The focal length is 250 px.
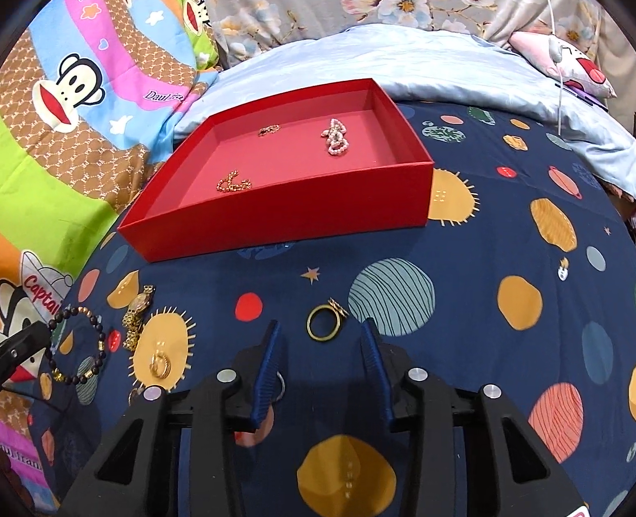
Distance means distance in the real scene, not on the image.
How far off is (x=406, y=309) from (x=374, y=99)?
10.78 inches

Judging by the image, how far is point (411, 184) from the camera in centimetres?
13.3

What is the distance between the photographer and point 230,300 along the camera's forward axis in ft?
0.52

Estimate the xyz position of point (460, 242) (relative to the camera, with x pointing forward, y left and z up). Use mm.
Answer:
(147, -93, 11)

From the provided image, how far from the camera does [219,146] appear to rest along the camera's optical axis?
0.33 metres

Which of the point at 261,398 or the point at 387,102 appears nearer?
the point at 261,398

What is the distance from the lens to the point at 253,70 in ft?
1.93

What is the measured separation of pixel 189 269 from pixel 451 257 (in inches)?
7.48

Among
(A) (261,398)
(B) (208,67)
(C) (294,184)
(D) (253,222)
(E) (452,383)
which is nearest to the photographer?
(A) (261,398)

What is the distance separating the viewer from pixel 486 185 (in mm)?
174

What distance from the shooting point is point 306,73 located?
40.5cm

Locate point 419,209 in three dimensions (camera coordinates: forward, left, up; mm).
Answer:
(147, -63, 31)

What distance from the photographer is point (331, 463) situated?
0.09m

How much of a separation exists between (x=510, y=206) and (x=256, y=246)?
0.657 feet

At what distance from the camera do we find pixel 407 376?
0.07 m

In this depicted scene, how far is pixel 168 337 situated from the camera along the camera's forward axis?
15.1 centimetres

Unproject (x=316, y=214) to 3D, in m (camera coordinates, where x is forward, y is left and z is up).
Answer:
(0.154, 0.001, 0.027)

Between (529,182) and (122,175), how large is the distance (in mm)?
555

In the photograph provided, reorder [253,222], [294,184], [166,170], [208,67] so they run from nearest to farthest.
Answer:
[294,184], [253,222], [166,170], [208,67]

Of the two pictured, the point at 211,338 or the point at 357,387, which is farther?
the point at 211,338

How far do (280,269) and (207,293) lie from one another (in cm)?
5.6

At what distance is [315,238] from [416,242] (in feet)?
0.22

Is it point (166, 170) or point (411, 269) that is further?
point (166, 170)
